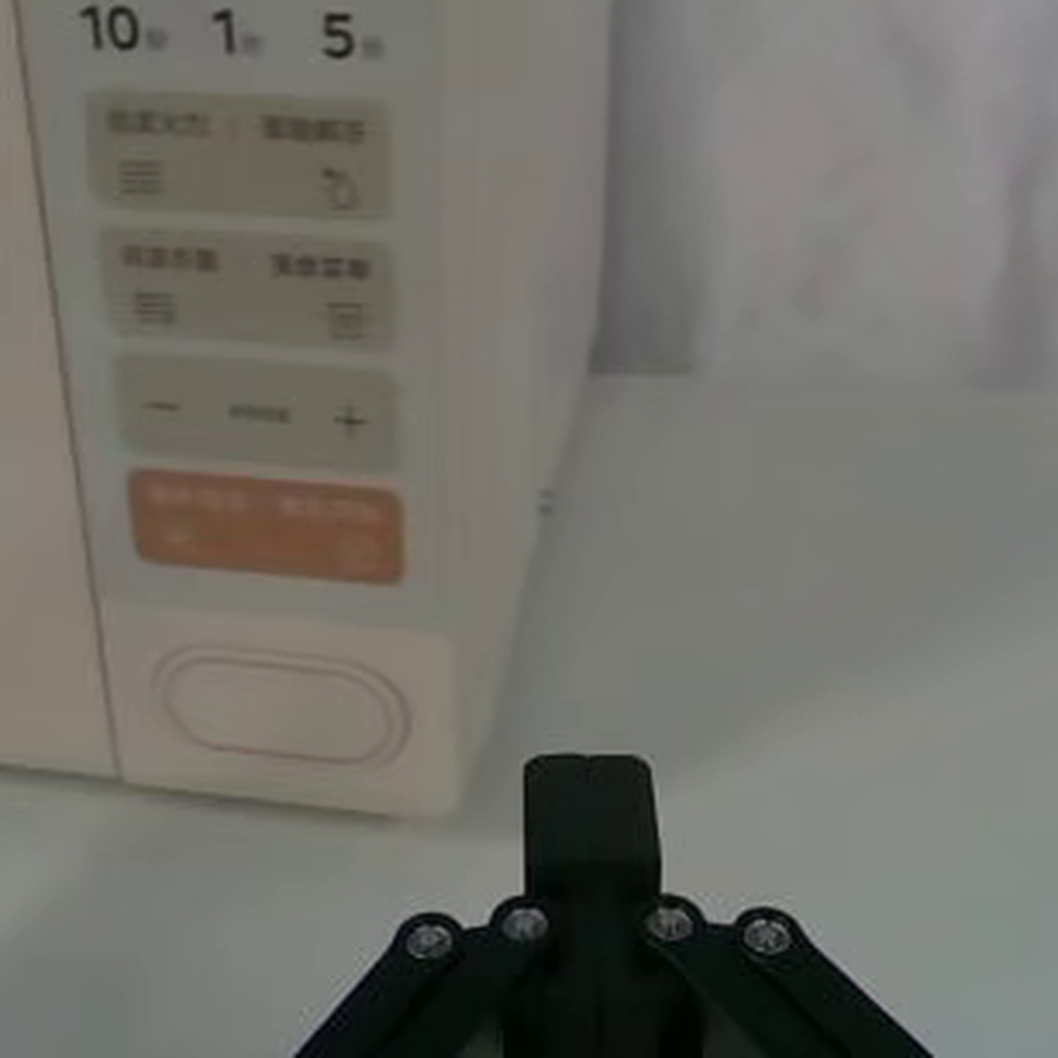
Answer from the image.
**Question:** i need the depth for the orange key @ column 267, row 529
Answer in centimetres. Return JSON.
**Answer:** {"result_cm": 28.9}

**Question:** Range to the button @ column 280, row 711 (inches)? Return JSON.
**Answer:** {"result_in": 12.2}

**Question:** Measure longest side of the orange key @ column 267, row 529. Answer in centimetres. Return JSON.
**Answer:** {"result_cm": 5.8}

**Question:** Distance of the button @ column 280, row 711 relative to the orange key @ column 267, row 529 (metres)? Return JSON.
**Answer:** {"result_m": 0.050}

